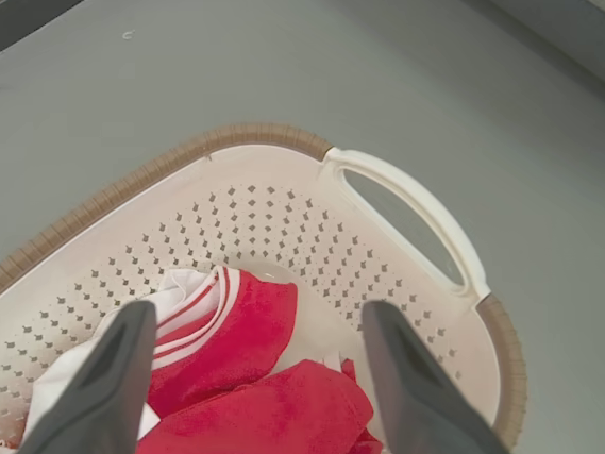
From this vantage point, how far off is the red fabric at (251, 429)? It's about 30.1 centimetres away.
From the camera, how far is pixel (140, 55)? About 51.1 centimetres from the camera.
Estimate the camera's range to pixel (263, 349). Estimated at 34.7 centimetres.
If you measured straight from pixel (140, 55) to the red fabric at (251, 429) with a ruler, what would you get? Approximately 37.8 centimetres.
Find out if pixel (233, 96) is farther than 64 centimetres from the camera No
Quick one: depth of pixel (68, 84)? I'd estimate 48.6 centimetres.
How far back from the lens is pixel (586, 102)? About 53.8 centimetres.
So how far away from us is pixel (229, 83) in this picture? Around 51.0 centimetres.
